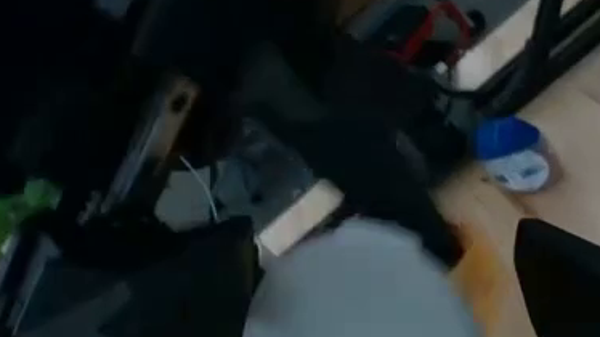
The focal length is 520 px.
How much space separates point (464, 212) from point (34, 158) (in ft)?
1.81

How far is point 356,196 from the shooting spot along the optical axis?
0.10m

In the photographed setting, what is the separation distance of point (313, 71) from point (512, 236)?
49.2 centimetres

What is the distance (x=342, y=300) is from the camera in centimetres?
9.4

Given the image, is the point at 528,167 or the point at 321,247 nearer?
the point at 321,247

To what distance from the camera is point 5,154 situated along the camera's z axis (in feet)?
0.41

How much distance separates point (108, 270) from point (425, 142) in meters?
0.57

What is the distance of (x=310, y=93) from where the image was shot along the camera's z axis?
106mm

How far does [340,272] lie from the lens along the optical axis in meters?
0.09

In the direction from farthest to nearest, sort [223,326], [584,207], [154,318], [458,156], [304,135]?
1. [458,156]
2. [584,207]
3. [304,135]
4. [223,326]
5. [154,318]

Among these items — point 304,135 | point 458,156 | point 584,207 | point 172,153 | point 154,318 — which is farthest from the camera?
point 458,156

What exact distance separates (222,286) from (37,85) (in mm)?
70

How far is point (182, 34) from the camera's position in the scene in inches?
4.18

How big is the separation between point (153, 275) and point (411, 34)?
7.735 feet

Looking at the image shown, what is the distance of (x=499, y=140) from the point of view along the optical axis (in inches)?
20.29

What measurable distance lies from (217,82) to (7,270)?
0.08 metres

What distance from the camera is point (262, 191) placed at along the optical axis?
9.772 feet

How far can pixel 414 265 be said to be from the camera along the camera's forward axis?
8.7 cm

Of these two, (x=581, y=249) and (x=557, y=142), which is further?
(x=557, y=142)

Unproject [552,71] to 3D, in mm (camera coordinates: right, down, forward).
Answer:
(321, -123, 628)

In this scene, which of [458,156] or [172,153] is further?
[458,156]

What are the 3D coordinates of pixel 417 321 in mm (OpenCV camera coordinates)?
(20, 26, 87)

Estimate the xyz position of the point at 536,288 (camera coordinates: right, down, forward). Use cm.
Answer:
(4.5, 2.3, 9.5)
